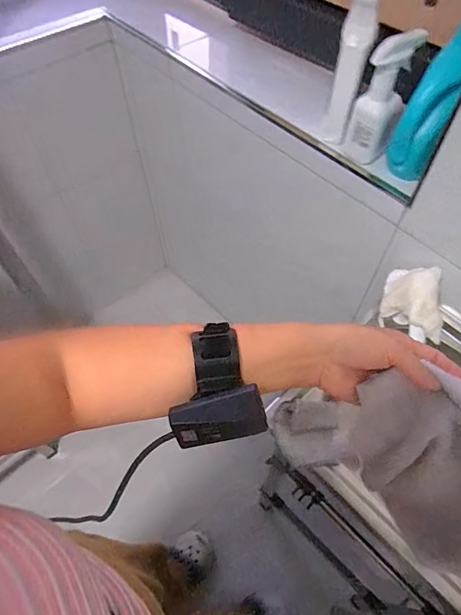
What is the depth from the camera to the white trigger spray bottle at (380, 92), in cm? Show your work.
Opposite edges: (406, 32), (359, 164)
Physical span across the line of sight ≈ 21.7 cm
Span in pixels = √((406 - 359)² + (164 - 32)²) = 140 px
Focal length ≈ 410 px
Depth = focal length · physical span / span in pixels = 410 · 21.7 / 140 = 63.5 cm
